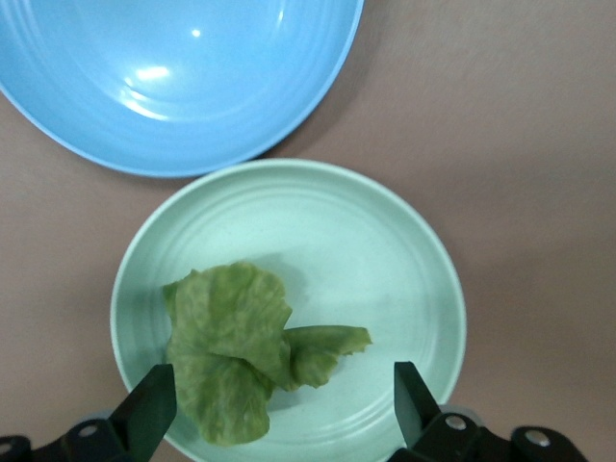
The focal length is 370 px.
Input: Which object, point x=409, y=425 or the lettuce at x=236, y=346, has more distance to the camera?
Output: Farther: the lettuce at x=236, y=346
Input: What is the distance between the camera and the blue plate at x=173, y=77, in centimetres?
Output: Roughly 20.0 cm.
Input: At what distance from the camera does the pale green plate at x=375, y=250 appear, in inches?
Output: Approximately 8.4 in.
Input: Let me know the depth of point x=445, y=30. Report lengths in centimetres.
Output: 19.2 cm.
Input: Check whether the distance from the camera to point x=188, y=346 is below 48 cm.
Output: Yep
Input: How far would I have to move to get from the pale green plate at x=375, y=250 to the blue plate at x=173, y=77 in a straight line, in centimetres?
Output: My estimate is 14.7 cm.
